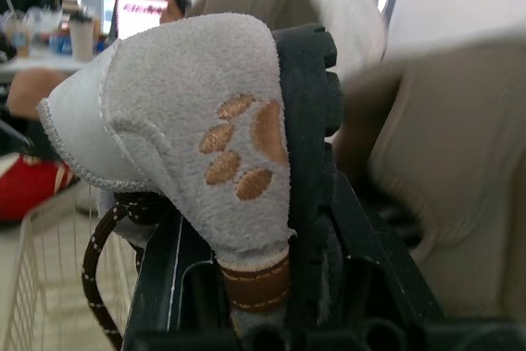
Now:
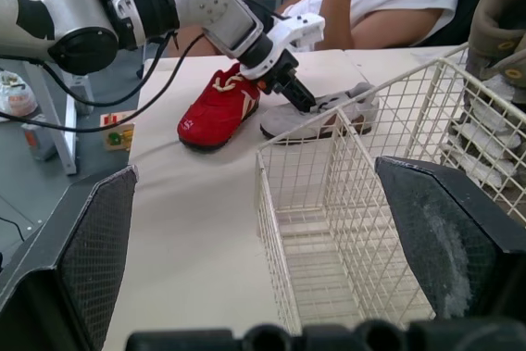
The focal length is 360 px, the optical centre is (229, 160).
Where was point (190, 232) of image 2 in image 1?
out of view
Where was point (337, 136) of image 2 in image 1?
hidden
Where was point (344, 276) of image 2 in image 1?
hidden
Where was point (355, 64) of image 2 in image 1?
hidden
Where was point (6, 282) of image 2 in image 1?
on the gripper
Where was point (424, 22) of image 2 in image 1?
hidden
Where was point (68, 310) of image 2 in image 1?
on the gripper
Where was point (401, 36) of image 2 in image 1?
hidden
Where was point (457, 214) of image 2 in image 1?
on the gripper
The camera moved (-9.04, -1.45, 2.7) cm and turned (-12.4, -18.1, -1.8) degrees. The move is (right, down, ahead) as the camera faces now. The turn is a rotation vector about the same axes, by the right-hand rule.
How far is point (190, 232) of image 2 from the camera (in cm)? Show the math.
Match in image 1: out of view, so can't triangulate
Estimated depth ≈ 36.8 cm
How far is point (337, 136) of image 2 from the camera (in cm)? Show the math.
Match in image 1: hidden, so can't triangulate
Estimated depth ≈ 29.6 cm
